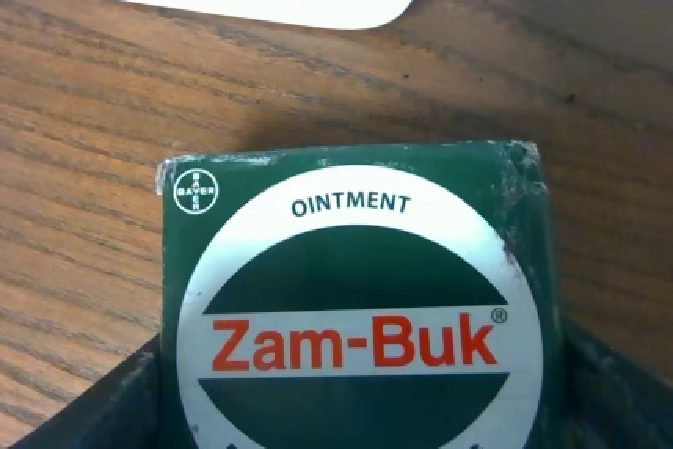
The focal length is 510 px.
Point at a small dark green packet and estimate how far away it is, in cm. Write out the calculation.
Position in the image: (361, 336)
Opposite edges: (166, 305), (556, 302)
Apparent span = √((556 − 166)² + (305 − 302)²) = 390 px
Physical span ≈ 6.1 cm
Depth = focal length × physical span / apparent span = 510 × 6.1 / 390 = 8.0 cm
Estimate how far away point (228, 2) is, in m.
0.109
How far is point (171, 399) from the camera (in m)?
0.078
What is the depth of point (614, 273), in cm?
10.0
